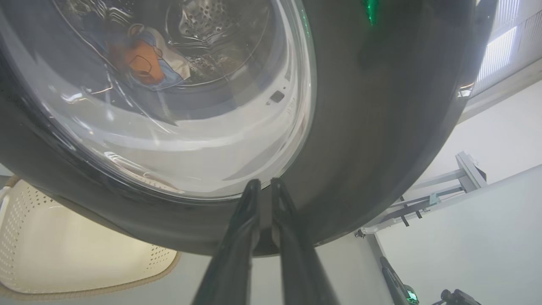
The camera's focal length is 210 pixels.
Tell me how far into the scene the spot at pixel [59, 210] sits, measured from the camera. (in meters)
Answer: 0.370m
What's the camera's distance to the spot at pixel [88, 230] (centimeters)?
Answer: 43.2cm
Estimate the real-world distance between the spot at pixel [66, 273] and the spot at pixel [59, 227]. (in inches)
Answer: 3.7in
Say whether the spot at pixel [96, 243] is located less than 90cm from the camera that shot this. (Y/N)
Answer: Y
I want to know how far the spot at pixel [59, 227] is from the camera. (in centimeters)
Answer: 39.6cm
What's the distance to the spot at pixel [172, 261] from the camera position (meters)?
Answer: 0.407m
